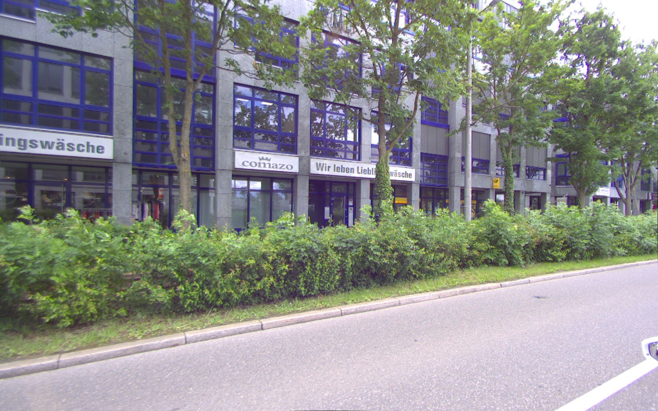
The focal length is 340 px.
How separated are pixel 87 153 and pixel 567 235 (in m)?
15.9

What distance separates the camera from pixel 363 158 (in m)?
18.3

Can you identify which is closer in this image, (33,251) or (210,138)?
(33,251)

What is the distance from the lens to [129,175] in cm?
1271

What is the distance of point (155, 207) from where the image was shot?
49.6 feet

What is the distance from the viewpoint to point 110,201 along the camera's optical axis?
1241 cm

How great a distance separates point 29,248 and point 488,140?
25.4 metres

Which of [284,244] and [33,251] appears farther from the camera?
[284,244]

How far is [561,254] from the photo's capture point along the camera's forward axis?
33.0ft

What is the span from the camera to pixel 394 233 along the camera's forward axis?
261 inches

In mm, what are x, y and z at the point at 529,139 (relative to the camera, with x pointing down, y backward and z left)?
(-3583, -18288, -10732)

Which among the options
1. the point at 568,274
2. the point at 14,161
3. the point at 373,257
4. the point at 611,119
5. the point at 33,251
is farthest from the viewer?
the point at 611,119

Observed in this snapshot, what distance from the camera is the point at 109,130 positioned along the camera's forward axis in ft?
40.8

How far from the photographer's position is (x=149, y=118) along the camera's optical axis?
44.5 ft

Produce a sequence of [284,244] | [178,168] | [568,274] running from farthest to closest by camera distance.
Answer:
[178,168] > [568,274] > [284,244]

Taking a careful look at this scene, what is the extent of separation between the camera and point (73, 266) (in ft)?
13.7

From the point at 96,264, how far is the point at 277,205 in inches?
579

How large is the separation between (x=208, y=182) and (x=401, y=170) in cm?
1057

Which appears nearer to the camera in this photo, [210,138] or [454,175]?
[210,138]

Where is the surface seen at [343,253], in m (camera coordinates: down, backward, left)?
(0.79, -6.11, -0.22)

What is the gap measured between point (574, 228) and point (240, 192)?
47.6 feet

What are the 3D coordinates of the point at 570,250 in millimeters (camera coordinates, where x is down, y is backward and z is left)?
(1232, -10181, -7198)

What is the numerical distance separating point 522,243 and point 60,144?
14841 millimetres
